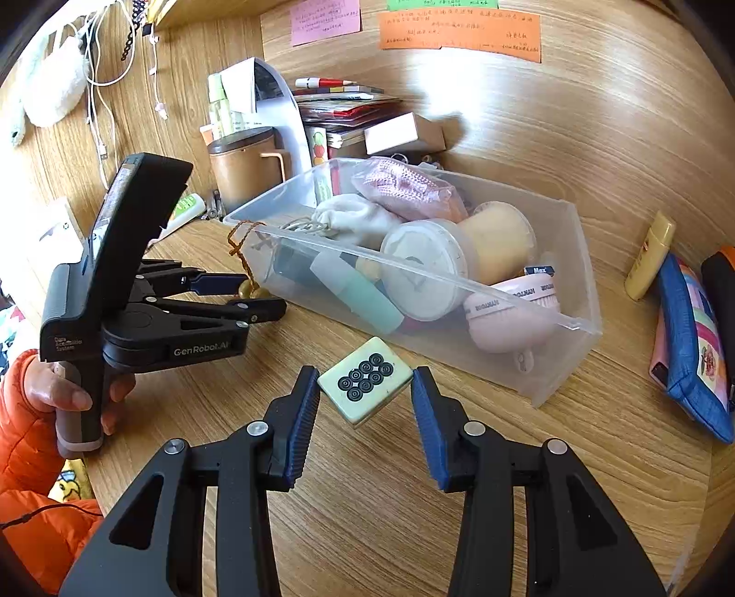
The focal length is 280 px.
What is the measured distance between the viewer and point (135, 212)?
3.52 inches

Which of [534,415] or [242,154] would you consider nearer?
[534,415]

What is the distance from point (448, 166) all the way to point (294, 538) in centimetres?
39.8

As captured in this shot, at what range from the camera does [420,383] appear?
0.337ft

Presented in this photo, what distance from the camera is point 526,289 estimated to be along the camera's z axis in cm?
13.3

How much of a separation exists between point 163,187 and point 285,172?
0.227 metres

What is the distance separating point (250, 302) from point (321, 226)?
79 millimetres

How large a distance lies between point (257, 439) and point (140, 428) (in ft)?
0.532

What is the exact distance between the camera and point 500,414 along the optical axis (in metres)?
0.151

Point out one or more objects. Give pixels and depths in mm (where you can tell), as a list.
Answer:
- blue pouch [689, 349]
- yellow tube [650, 255]
- pale green mahjong tile [365, 384]: 110 mm

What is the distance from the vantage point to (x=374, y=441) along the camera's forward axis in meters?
0.147

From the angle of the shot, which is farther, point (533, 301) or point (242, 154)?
point (242, 154)

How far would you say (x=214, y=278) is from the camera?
207 millimetres

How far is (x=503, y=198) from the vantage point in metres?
0.222

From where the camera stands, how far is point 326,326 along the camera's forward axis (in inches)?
8.36

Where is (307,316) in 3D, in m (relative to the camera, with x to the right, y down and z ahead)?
(-0.043, 0.009, 0.220)

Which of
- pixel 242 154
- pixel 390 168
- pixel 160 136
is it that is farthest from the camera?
pixel 160 136

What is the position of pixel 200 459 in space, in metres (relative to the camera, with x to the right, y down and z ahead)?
(-0.047, 0.045, 0.064)
